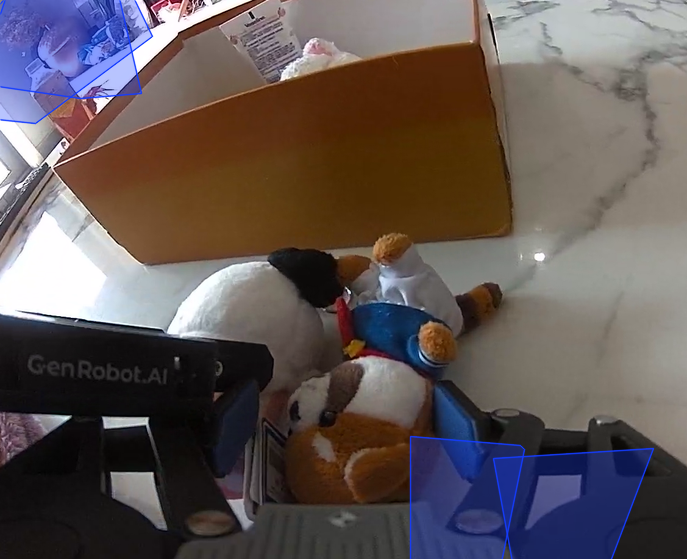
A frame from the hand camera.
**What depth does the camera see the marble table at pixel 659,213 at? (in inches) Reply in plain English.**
Its depth is about 8.3 inches.

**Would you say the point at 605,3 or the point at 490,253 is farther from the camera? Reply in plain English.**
The point at 605,3 is more distant.

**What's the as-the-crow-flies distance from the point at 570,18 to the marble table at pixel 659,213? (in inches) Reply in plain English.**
It comes to 11.7 inches.

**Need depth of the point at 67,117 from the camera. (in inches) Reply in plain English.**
24.4 inches or so.

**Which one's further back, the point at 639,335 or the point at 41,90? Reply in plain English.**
The point at 41,90 is more distant.

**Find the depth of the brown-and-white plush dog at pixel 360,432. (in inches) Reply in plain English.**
Roughly 5.4 inches from the viewpoint.

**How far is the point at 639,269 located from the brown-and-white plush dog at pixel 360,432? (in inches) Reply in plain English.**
roughly 6.5 inches

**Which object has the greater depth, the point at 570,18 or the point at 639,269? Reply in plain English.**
The point at 570,18 is farther.

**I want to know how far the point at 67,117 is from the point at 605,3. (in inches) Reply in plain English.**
31.0 inches or so.

